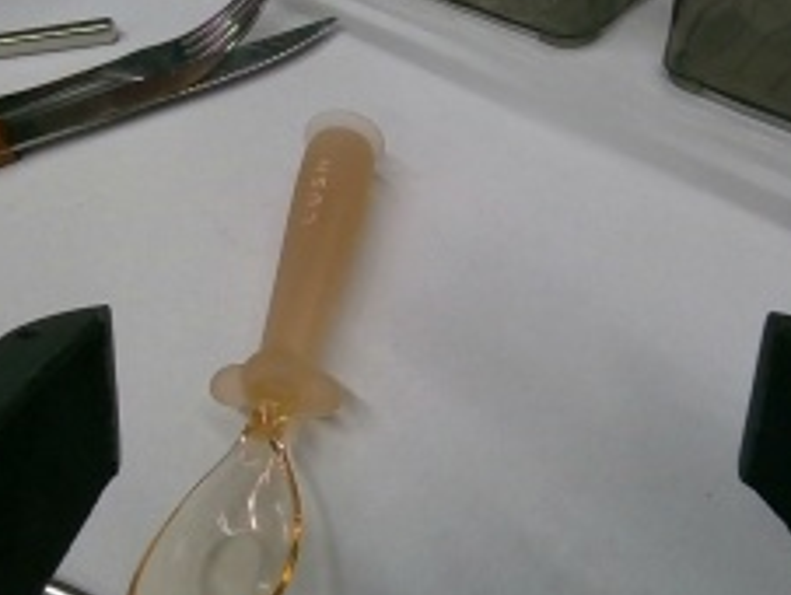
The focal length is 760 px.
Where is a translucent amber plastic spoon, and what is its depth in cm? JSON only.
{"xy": [211, 579], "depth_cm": 13.7}
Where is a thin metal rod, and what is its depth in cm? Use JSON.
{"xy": [92, 33], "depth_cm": 26.7}
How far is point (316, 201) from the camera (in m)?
0.182
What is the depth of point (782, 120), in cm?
19.1
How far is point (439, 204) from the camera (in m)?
0.191
